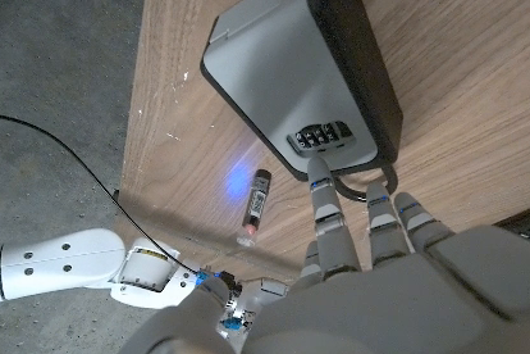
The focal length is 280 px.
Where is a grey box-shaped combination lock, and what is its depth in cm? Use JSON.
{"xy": [293, 67], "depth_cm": 15.2}
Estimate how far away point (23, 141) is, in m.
0.65
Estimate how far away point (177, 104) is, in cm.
25.0
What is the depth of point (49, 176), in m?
0.66
